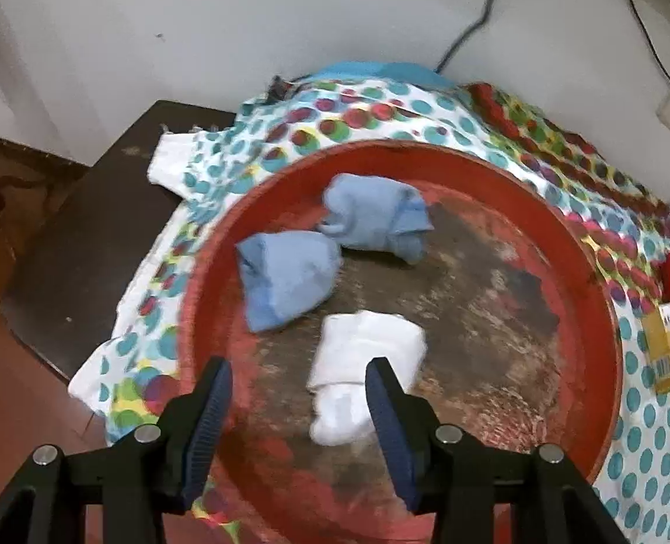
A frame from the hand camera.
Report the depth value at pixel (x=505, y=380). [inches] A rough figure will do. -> The depth is 9 in.
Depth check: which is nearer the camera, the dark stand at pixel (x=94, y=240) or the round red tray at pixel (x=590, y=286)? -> The round red tray is closer.
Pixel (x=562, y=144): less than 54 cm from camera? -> yes
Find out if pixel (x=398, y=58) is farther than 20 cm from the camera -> yes
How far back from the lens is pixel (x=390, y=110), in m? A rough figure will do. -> Pixel (x=390, y=110) sits about 0.33 m away.
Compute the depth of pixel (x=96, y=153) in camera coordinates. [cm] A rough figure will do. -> Its depth is about 86 cm.
